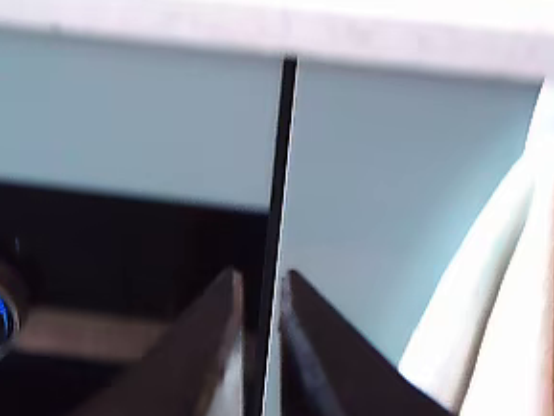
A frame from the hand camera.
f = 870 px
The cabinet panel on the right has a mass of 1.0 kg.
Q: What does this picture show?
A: A blurry close view of pale blue-grey cabinet fronts under a light countertop, with a dark opening on the left, a white object on the right and dark gripper fingers at the bottom.
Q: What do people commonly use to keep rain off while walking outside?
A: An umbrella
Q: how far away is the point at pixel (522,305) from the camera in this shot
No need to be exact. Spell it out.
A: Three hundred thirty-seven millimetres
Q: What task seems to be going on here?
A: The gripper seems to be reaching toward the cabinet fronts, perhaps to open or close one.
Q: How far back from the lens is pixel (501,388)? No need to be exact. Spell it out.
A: Three hundred forty-five millimetres
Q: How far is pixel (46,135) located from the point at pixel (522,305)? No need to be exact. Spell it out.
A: One hundred ninety-eight millimetres
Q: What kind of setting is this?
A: In front of cabinets under a countertop
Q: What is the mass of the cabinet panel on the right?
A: 1.0 kg
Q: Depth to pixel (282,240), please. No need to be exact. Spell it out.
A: Three hundred seventy-six millimetres
